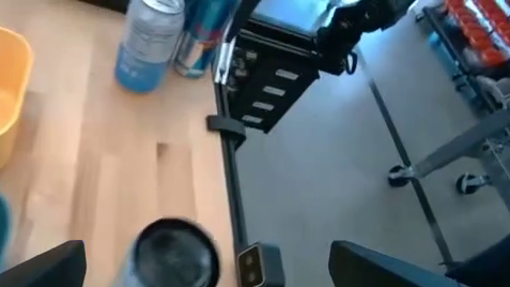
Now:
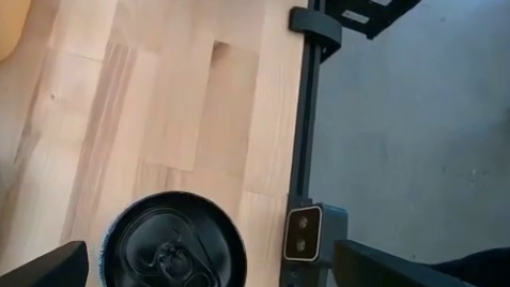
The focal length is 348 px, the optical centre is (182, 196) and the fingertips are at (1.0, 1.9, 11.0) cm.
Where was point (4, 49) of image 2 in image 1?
[2, 161]
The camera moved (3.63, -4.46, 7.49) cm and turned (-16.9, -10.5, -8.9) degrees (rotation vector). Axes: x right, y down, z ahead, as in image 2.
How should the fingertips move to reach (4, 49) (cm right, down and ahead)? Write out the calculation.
Match in image 1: (2, 161)
Lens distortion: small
With the camera's turn undone = (2, 161) rotated by (16.9, 10.5, 8.9) degrees = (81, 34)
Shift in x = 81 - 4 = 77 px
Pixels from centre = 81 - 182 = -101 px
Depth = (focal length · move right - pixels from centre · move ahead) / shift = (348 · 3.63 - (-101) · 7.49) / 77 = (1263.24 - (-756.49)) / 77 = 2019.73 / 77 = 26.2 cm
Right of the camera ≈ -13.6 cm
Down from the camera ≈ -11.2 cm
Offset = (right, down, depth) - fingertips = (-13.6, -11.2, 26.2) - (1.0, 1.9, 11.0) = (-14.6, -13.1, 15.2) cm
Is that point where the fingertips would close? no
